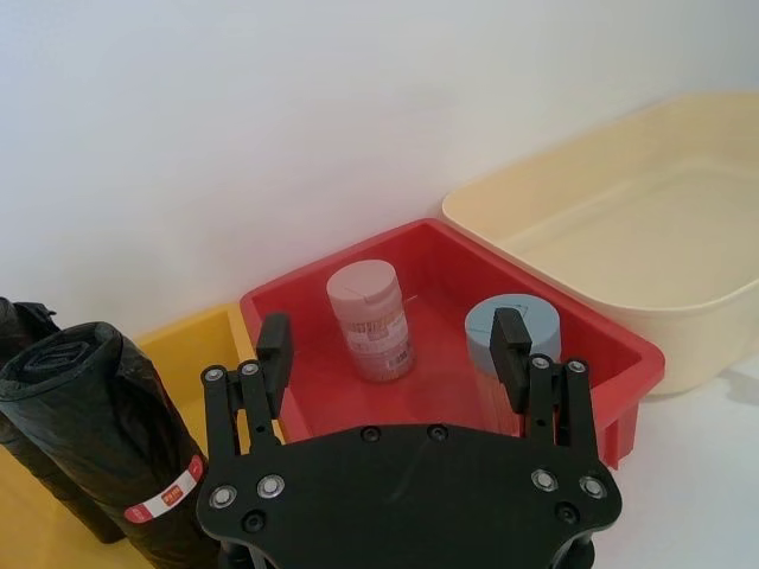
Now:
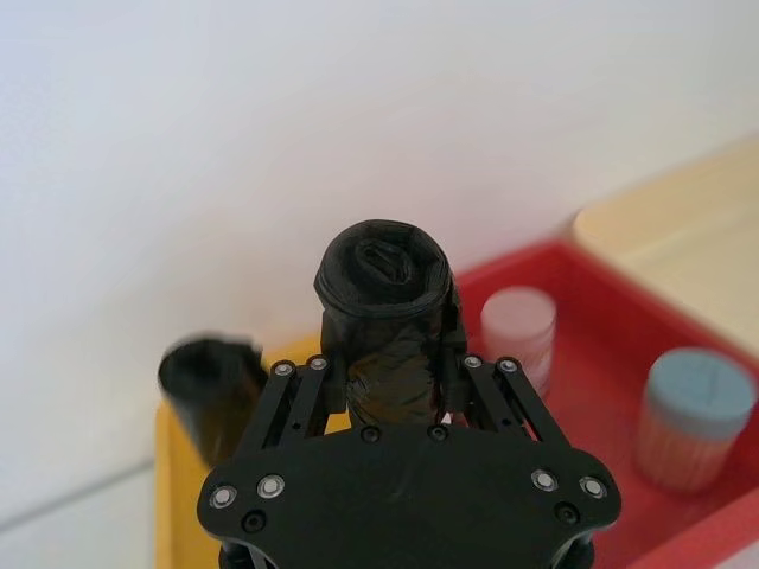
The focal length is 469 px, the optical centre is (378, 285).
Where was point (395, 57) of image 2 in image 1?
[213, 37]
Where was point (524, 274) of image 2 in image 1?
[395, 253]
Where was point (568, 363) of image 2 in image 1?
[441, 336]
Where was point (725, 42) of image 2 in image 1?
[568, 22]
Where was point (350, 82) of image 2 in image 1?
[167, 61]
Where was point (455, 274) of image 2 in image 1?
[327, 258]
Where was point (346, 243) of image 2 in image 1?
moved
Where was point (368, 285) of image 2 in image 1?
moved
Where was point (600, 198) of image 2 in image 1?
[475, 178]
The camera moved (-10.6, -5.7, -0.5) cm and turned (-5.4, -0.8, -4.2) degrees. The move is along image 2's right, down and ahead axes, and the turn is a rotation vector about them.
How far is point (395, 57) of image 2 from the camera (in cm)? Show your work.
Same point in image 1: (213, 37)
Lens distortion: small
Corrected for the turn = (213, 37) rotated by (5.4, 0.8, 4.2) degrees = (232, -33)
Disparity in x = 232 - 395 = -163 px
Pixels from centre = 232 - 378 = -146 px
Depth = (focal length · move right - pixels from centre · move ahead) / disparity = (469 · (-10.6) - (-146) · (-0.5)) / (-163) = (-4971.4 - 73) / (-163) = -5044.4 / (-163) = 30.9 cm
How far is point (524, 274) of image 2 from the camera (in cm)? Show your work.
Same point in image 1: (395, 253)
Lens distortion: small
Corrected for the turn = (395, 253) rotated by (5.4, 0.8, 4.2) degrees = (406, 210)
Disparity in x = 406 - 524 = -118 px
Pixels from centre = 406 - 378 = 28 px
Depth = (focal length · move right - pixels from centre · move ahead) / disparity = (469 · (-10.6) - 28 · (-0.5)) / (-118) = (-4971.4 - (-14)) / (-118) = -4957.4 / (-118) = 42.0 cm
